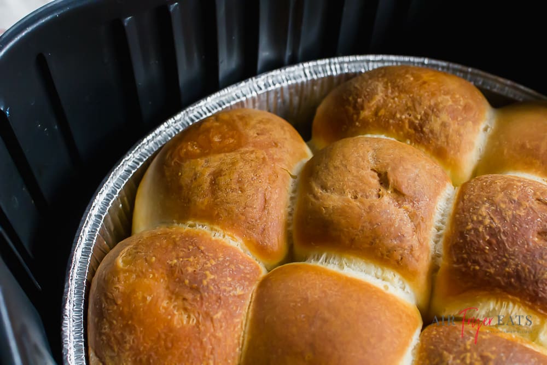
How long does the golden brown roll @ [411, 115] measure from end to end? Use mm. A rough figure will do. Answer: 57 mm
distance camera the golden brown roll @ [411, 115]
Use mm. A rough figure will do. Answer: 231 mm
